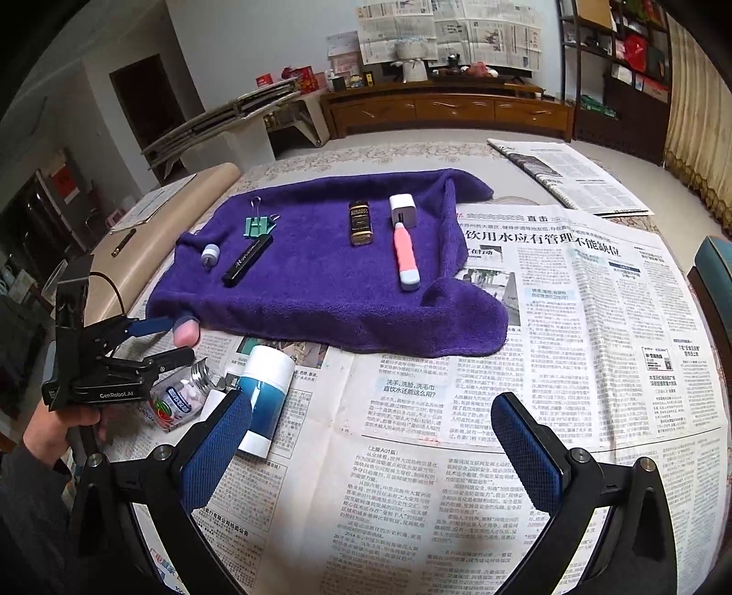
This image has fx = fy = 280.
> Work out how far the pink jar seen at (185, 332) is from the camera's viewpoint. Round it. Don't use digits.
Nine inches
> Depth of the spot at (225, 96) from the viewer? Round it. Don't use digits.
Seventy-five inches
> what is distance of the spot at (272, 351) to the camera
Round it. Don't use digits.
Seven inches
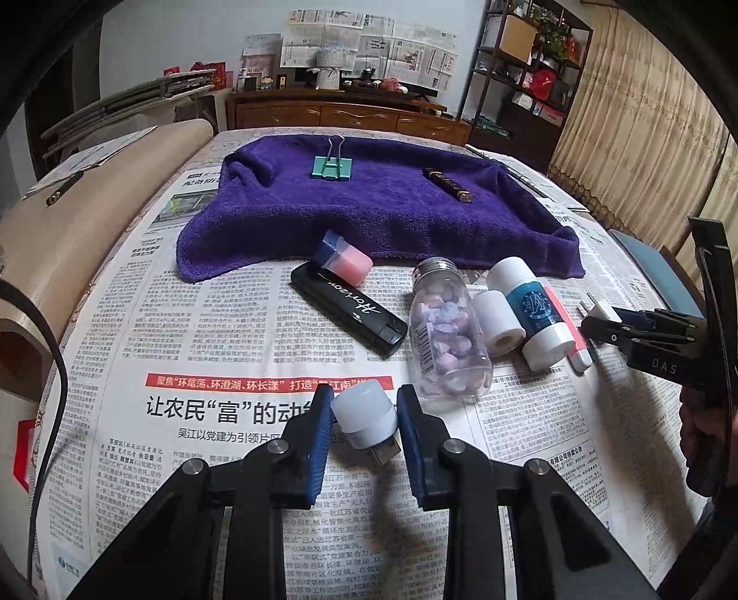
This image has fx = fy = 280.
> Work out how far the pink-and-blue cap seen at (344, 260) is from the camera's viewpoint. Round it. Don't use digits.
Six inches
> Depth of the small white USB lamp seen at (367, 418) from the viewer? Round it. Don't use digits.
Four inches
> what is distance of the dark lighter seen at (449, 184) to the camera
Round it. Don't use digits.
Twelve inches
